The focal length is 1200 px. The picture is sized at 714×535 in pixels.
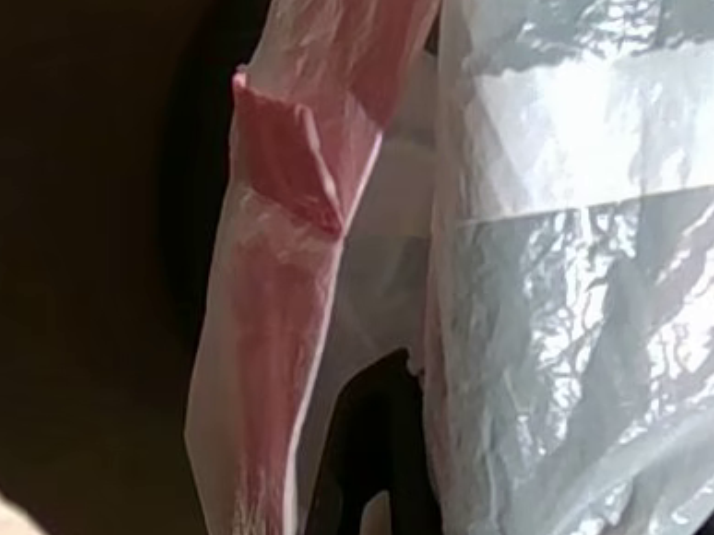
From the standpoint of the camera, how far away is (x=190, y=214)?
1.205 feet

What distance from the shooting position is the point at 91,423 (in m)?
0.362

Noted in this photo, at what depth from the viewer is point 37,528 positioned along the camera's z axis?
36.0 cm

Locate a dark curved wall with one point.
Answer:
(202, 189)

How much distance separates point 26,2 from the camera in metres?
0.346
